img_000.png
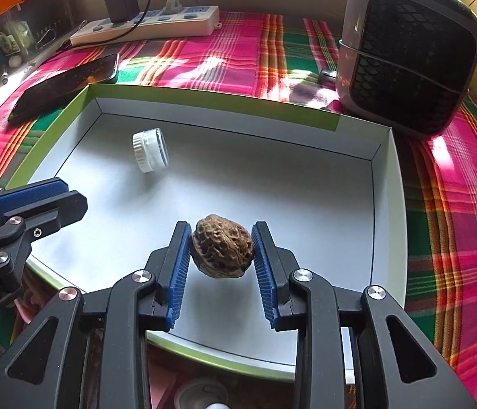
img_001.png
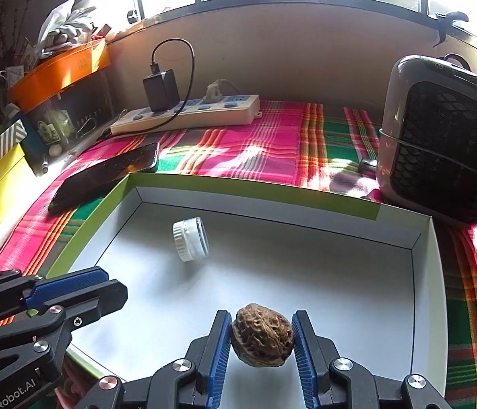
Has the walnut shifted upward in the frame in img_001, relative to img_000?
No
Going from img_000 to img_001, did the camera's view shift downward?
No
